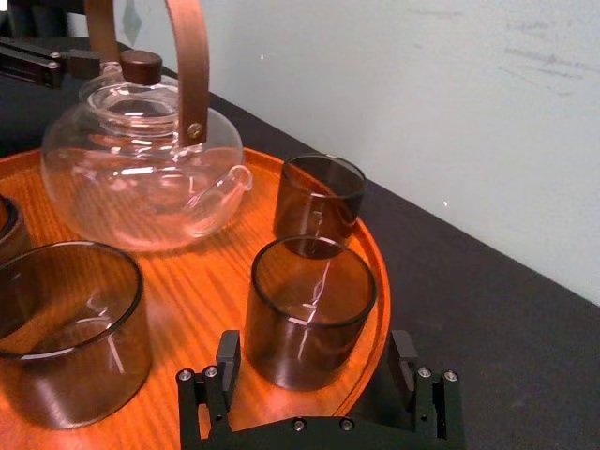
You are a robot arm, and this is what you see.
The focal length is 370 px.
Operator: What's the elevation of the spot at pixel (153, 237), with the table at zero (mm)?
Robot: 27
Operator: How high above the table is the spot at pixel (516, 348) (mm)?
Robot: 0
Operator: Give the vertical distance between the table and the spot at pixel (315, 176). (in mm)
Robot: 47
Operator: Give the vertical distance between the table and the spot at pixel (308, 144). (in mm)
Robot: 0
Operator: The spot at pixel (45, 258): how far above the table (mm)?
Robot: 58
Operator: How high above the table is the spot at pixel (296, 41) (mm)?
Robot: 110
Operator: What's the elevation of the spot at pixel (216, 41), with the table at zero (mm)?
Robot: 73
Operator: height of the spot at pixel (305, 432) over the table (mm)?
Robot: 86
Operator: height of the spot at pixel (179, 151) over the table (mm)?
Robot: 82
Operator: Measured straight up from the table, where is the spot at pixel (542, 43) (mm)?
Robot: 171
